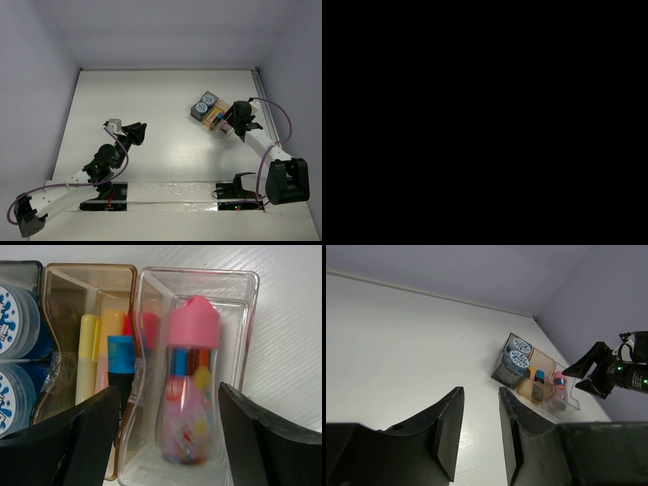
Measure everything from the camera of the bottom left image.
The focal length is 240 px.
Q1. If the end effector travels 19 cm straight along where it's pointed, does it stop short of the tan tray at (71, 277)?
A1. No

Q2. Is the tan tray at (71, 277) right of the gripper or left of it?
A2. Left

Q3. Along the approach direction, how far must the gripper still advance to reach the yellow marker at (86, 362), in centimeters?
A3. 6.2 cm

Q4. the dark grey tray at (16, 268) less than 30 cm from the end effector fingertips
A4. Yes

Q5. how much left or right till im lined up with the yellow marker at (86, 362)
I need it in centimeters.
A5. Left 7.9 cm

